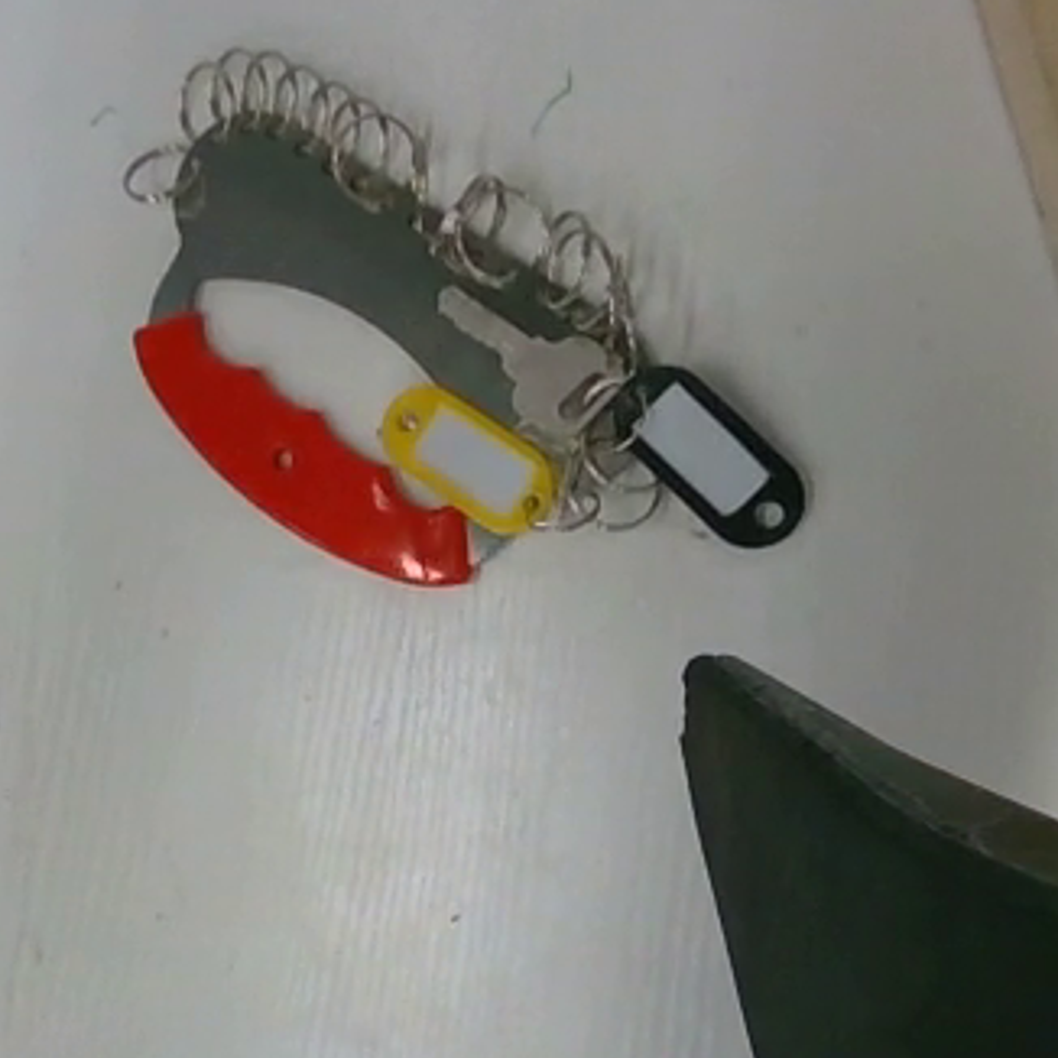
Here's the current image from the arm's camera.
**Question:** Is the black tag at [709, 452]'s pixel x-coordinate less than half the image width?
**Answer:** no

**Question:** If the arm picks up the yellow tag at [439, 442] and sets it down on the black tag at [709, 452], is its sideways motion in the image leftward?
**Answer:** no

